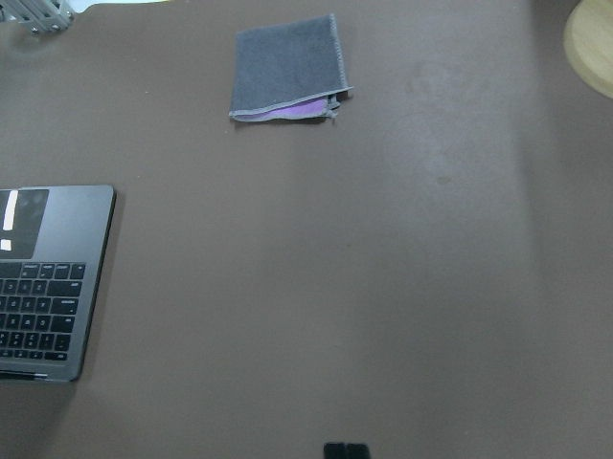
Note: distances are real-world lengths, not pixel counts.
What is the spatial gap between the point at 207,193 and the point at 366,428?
0.28 meters

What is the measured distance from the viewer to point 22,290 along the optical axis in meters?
0.48

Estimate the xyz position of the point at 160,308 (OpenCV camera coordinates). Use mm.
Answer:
(-150, 82, 451)

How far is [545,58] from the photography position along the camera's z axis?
1.469 feet

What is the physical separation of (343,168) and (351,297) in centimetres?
13.4

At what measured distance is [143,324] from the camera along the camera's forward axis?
45.0 centimetres

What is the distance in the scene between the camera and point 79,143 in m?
0.54

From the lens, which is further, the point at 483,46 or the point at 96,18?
the point at 96,18

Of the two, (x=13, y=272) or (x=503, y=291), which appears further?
(x=13, y=272)

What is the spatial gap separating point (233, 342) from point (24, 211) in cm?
30.4

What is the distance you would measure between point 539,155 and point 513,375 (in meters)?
0.20

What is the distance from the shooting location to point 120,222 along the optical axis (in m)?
0.49

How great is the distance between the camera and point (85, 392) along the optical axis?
44.0cm

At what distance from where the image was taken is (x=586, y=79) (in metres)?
0.43

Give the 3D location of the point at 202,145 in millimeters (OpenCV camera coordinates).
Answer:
(-119, -94, 503)

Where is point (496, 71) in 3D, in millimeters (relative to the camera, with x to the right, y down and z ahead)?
(194, -162, 455)

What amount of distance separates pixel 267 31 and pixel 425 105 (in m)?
0.21

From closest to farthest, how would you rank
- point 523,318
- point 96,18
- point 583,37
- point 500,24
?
point 523,318
point 583,37
point 500,24
point 96,18

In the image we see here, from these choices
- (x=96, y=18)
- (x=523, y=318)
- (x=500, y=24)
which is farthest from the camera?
(x=96, y=18)

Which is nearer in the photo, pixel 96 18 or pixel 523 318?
pixel 523 318

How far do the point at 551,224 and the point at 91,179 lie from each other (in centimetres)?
49.2

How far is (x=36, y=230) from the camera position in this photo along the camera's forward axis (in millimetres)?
504

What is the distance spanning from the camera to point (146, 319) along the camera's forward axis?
0.45 m
